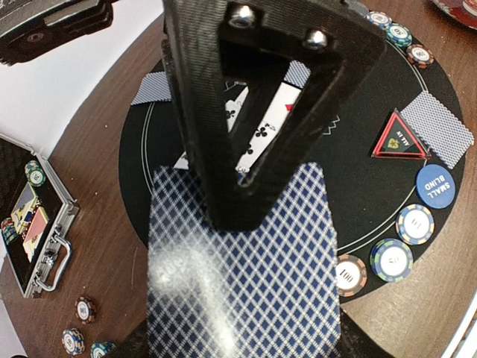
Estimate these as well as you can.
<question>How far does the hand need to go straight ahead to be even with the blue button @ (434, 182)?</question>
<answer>Roughly 13.3 cm.</answer>
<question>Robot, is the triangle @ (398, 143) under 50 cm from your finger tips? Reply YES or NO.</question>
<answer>YES</answer>
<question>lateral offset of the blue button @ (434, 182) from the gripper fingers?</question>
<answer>19.6 cm to the right, approximately.</answer>
